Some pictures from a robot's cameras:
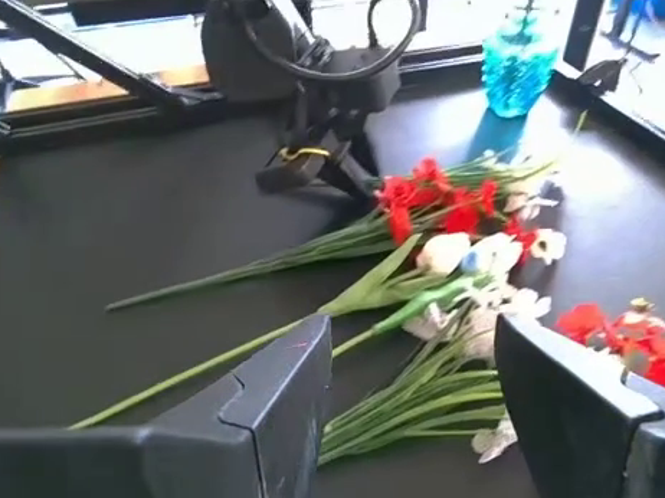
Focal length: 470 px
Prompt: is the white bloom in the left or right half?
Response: Right.

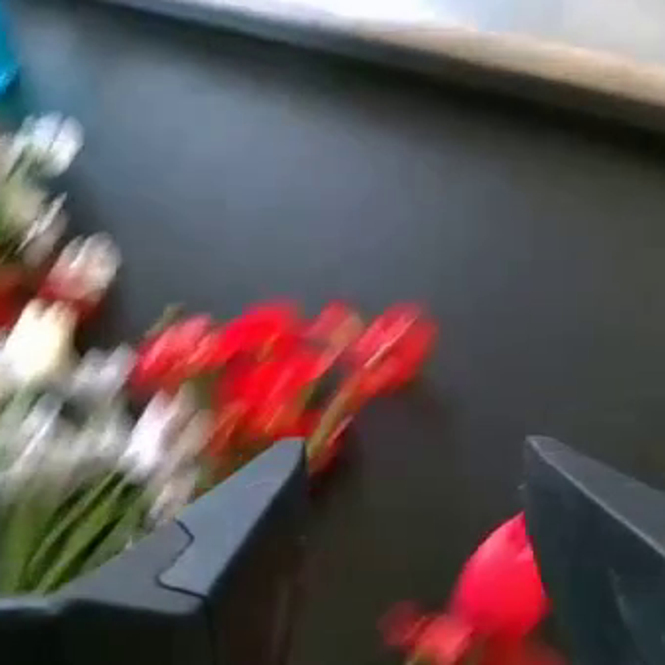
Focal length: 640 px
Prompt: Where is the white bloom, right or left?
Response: Left.

